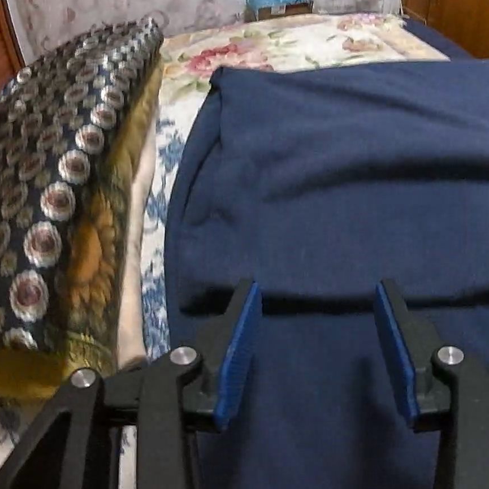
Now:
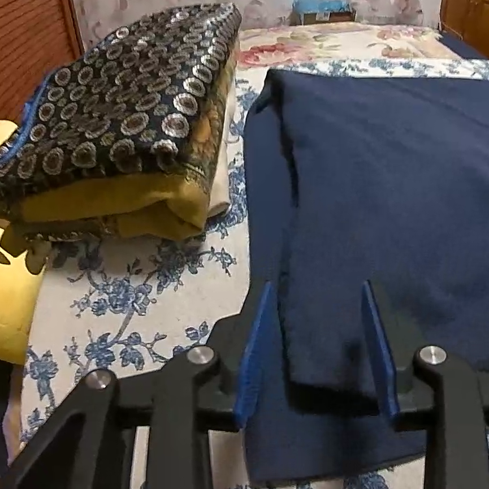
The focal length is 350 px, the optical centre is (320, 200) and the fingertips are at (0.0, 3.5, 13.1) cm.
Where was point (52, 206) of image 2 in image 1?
out of view
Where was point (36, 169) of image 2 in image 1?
out of view
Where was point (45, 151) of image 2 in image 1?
out of view
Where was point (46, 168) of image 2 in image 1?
out of view
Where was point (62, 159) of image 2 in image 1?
out of view
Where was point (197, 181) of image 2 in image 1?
[87, 357]
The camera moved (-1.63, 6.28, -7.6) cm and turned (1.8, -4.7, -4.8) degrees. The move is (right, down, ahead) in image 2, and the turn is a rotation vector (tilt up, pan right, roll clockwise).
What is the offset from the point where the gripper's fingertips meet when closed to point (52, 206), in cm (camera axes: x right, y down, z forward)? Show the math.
In image 1: out of view, so can't triangulate
Depth ≈ 15.7 cm
Right of the camera ≈ -15.3 cm
Down from the camera ≈ 0.4 cm
From the fingertips = (right, down, depth) - fingertips = (-15.3, 0.4, 15.7) - (0.0, 3.5, 13.1) = (-15.3, -3.1, 2.6) cm
Between the fingers? no
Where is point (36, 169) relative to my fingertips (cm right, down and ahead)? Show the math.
In image 1: out of view, so can't triangulate
Depth ≈ 14.4 cm
Right of the camera ≈ -15.6 cm
Down from the camera ≈ -1.7 cm
From the fingertips = (right, down, depth) - fingertips = (-15.6, -1.7, 14.4) - (0.0, 3.5, 13.1) = (-15.6, -5.2, 1.3) cm
Between the fingers? no
